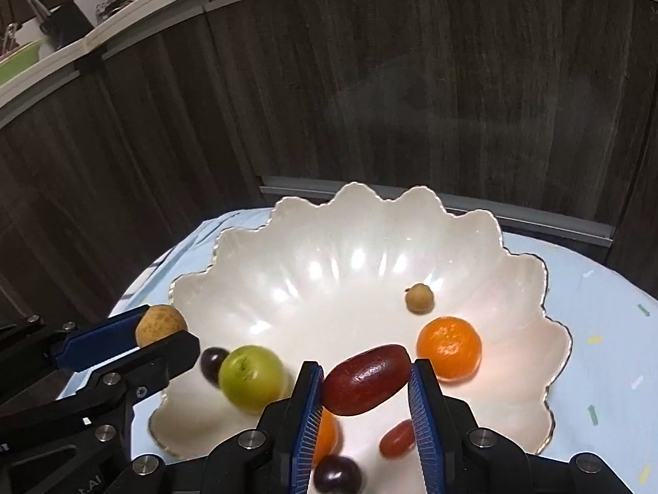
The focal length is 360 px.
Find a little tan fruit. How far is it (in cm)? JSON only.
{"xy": [420, 298], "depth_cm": 28.4}
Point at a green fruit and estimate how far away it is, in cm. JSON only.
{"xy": [252, 378], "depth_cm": 22.4}
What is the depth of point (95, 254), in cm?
66.0
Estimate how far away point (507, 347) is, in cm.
23.5
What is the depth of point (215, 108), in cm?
52.3
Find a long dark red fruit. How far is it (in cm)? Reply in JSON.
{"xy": [367, 380], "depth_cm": 11.1}
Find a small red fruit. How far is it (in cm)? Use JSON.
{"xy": [398, 439], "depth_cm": 21.1}
